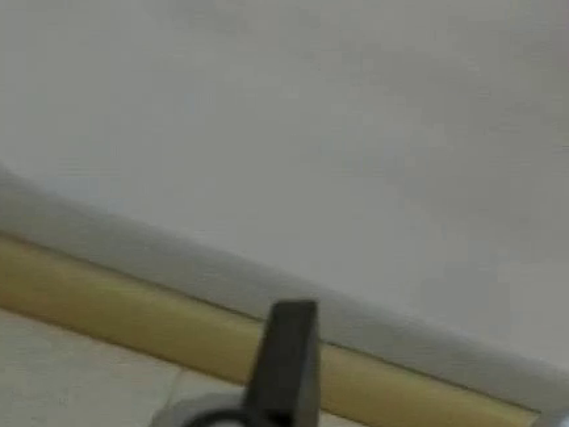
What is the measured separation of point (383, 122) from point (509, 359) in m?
0.168

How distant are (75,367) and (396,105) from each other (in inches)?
9.08

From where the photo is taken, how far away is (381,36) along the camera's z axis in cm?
50.7

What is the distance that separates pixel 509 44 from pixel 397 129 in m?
0.075

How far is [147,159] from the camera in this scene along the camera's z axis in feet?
1.454

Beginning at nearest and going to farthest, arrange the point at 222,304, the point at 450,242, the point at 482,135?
1. the point at 222,304
2. the point at 450,242
3. the point at 482,135

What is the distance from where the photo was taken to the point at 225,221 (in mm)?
425

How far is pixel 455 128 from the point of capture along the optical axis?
20.44 inches

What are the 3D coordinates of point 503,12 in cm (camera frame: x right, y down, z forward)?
(11.4, -10.4, 49.2)

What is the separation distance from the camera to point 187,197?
0.429m

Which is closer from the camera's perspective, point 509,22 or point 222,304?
point 222,304

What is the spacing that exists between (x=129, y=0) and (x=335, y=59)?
0.359 ft

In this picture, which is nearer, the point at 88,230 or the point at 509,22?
the point at 88,230

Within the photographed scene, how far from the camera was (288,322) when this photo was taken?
0.146m

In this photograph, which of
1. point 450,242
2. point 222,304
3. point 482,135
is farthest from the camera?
point 482,135

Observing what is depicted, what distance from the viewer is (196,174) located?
44.5 centimetres

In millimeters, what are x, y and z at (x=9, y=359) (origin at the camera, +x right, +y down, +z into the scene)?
(-102, 55, 374)

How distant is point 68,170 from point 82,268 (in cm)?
4.5

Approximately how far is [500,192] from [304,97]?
0.392 ft

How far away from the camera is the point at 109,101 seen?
0.464 meters

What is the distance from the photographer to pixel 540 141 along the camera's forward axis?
51.5 cm

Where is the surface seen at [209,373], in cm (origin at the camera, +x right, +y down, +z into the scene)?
(-3.0, 6.6, 39.9)
